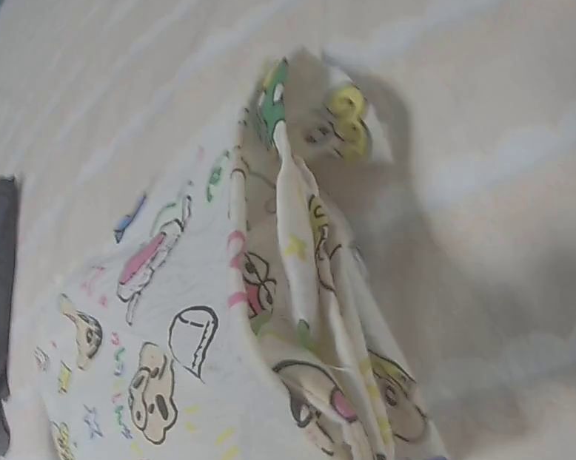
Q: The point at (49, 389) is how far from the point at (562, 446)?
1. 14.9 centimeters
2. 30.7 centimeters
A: 2
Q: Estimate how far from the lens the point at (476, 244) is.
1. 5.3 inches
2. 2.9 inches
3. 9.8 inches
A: 1
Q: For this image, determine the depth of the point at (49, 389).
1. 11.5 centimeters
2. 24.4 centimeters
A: 2
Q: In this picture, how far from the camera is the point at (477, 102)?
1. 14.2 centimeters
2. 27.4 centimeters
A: 1
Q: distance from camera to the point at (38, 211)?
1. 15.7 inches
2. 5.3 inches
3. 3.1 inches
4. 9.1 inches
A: 1
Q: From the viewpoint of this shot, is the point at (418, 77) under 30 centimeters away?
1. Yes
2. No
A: 1
